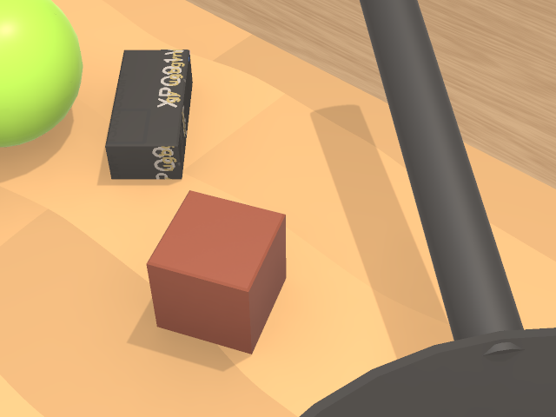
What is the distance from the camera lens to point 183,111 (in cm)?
40.3

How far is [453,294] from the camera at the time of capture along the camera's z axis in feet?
0.983

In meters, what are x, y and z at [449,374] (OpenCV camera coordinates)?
(0.052, 0.050, 0.285)

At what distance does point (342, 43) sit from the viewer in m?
1.835

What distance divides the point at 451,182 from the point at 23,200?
0.586ft

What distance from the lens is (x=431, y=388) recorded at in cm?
28.4

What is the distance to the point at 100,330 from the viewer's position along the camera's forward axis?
344 mm

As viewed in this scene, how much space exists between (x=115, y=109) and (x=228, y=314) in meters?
0.120

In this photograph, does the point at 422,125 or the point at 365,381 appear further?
the point at 422,125

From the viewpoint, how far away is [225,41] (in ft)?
1.519

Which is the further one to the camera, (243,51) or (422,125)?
(243,51)

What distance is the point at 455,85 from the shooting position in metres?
1.744

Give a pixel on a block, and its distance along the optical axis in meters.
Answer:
[218,271], 0.315 meters

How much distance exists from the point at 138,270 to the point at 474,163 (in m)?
0.149

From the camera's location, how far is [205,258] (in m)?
0.319

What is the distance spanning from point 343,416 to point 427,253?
0.365 ft

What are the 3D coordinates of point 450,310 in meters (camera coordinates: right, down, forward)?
(0.055, 0.032, 0.300)
